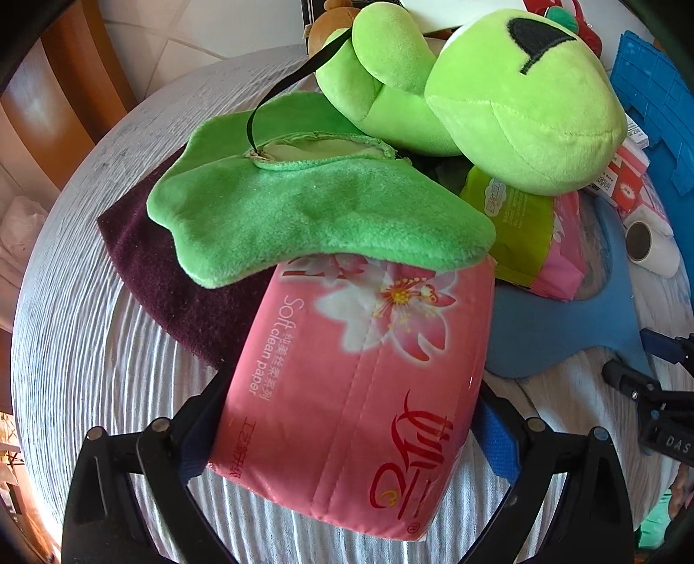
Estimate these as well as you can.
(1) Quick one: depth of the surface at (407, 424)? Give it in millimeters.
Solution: 71 millimeters
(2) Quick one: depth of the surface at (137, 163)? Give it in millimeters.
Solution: 226 millimeters
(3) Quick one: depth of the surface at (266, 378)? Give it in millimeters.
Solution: 79 millimeters
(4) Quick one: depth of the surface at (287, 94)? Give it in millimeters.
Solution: 173 millimeters
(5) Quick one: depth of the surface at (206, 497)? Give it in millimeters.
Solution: 101 millimeters
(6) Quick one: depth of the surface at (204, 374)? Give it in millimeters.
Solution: 131 millimeters
